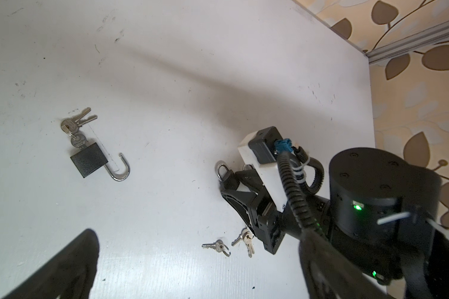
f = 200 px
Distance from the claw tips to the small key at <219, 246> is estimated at 263 millimeters.
